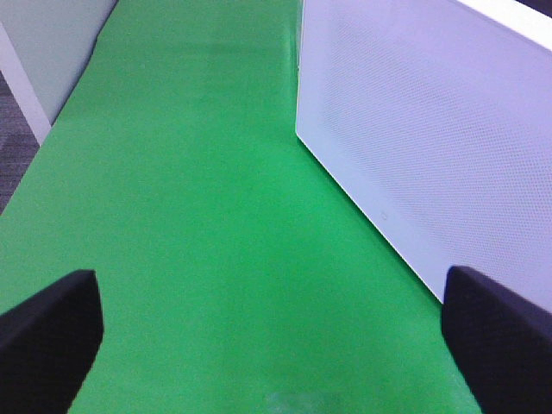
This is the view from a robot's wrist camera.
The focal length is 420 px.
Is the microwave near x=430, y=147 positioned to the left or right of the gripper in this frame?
The microwave near x=430, y=147 is positioned to the gripper's right.
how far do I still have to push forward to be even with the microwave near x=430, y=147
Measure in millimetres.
In the pointing direction, the distance still to close between the jaws and the microwave near x=430, y=147 is 207 millimetres.
